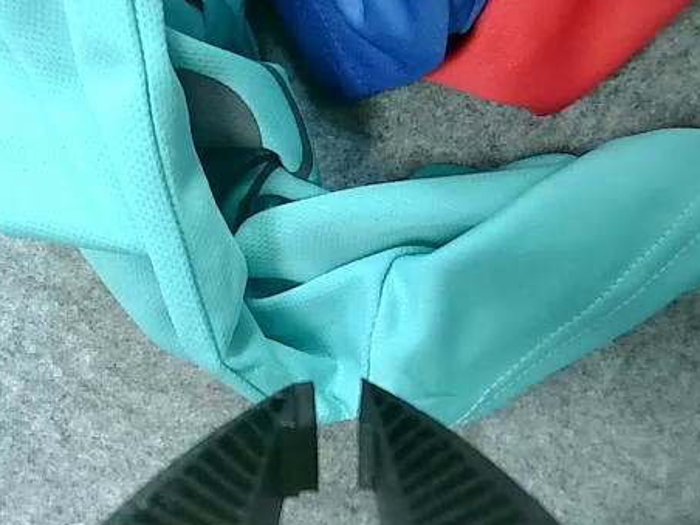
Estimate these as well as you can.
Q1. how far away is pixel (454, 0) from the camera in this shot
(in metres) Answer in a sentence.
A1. The distance from the camera to pixel (454, 0) is 0.156 metres.

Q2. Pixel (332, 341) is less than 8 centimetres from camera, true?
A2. No.

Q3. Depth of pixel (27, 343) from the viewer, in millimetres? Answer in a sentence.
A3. The range from the camera to pixel (27, 343) is 240 millimetres.

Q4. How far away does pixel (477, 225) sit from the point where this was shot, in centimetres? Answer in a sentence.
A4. Pixel (477, 225) is at a depth of 18.2 centimetres.

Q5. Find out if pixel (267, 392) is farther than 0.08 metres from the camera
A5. Yes.

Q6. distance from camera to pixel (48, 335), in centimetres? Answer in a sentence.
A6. The distance from the camera to pixel (48, 335) is 23.9 centimetres.

